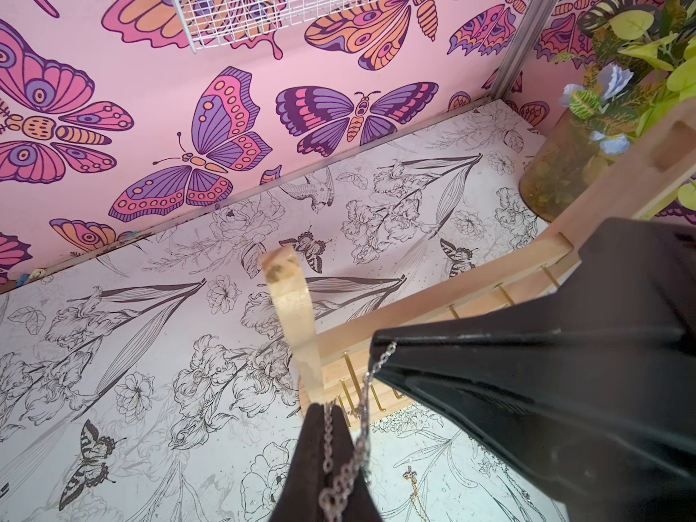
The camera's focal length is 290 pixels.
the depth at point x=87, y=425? Around 38 centimetres
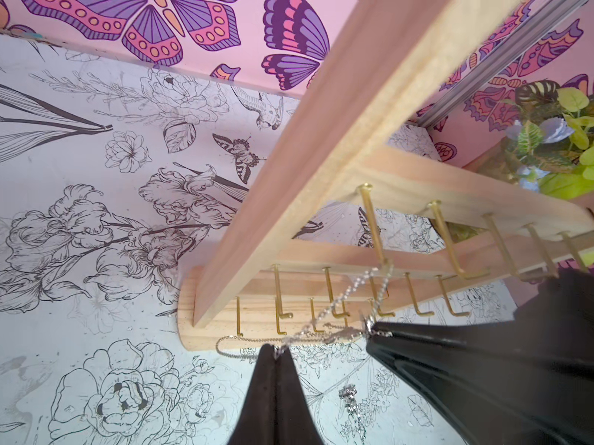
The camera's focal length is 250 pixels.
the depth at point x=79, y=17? Around 32 centimetres
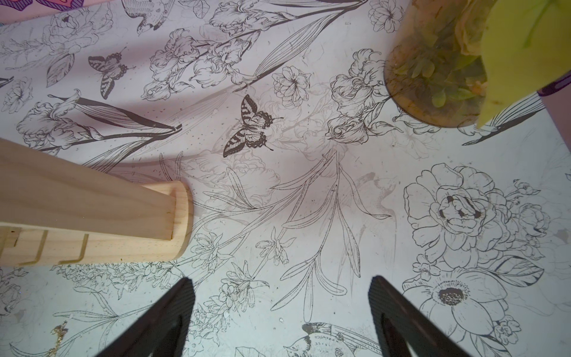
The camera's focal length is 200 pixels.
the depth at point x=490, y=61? Around 9 centimetres
